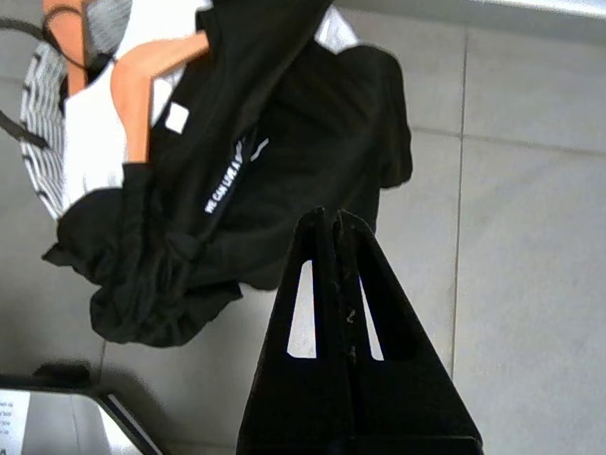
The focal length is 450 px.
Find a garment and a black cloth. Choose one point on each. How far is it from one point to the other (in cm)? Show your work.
Garment: pixel (166, 7), depth: about 48.6 cm
Black cloth: pixel (289, 146), depth: about 44.0 cm
Difference in the image plane: about 20.9 cm
Depth difference = 48.6 - 44.0 = 4.6 cm
Distance = sqrt(difference in the image plane^2 + depth difference^2) = sqrt(20.9^2 + 4.6^2) = 21.4 cm
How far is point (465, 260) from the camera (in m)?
0.819
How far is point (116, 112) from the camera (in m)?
0.475
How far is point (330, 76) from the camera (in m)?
0.438
